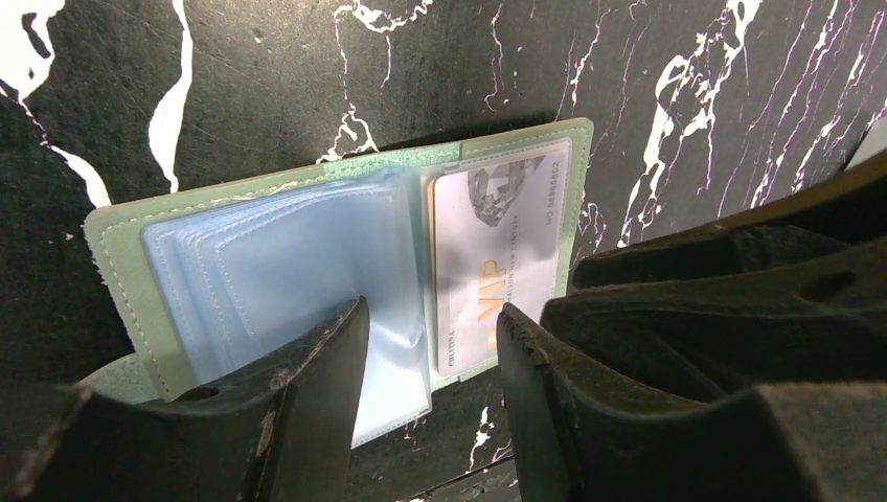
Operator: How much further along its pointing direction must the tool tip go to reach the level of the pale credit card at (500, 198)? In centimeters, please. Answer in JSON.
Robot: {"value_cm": 3.5}
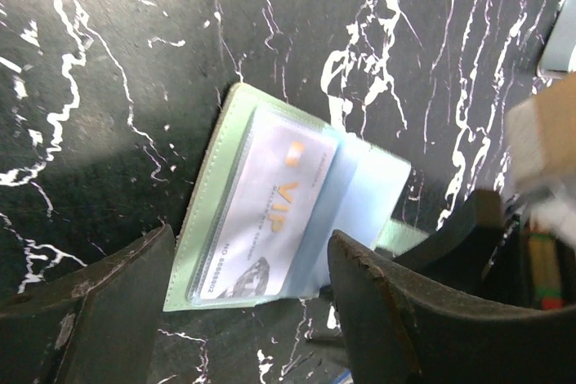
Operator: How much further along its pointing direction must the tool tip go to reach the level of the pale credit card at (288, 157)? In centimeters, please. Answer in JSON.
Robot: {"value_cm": 3.8}
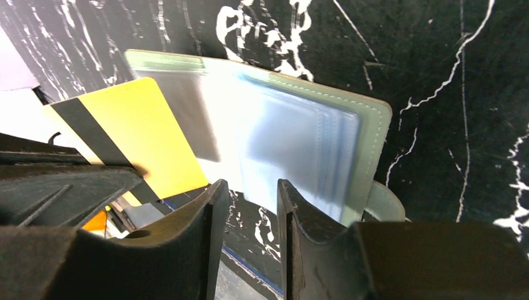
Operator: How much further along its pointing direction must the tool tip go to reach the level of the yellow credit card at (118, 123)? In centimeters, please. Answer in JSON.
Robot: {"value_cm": 1.8}
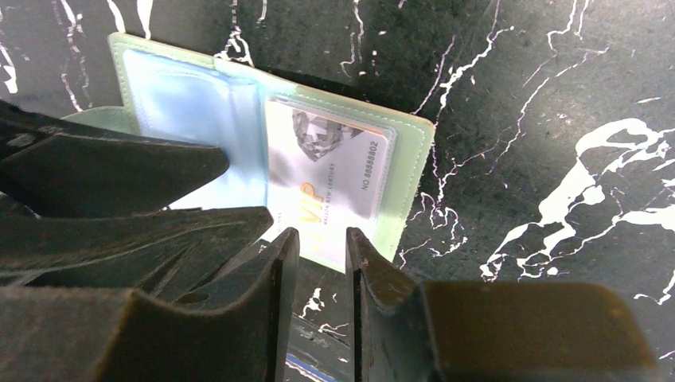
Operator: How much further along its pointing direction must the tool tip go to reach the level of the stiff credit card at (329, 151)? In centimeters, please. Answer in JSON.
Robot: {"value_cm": 3.1}
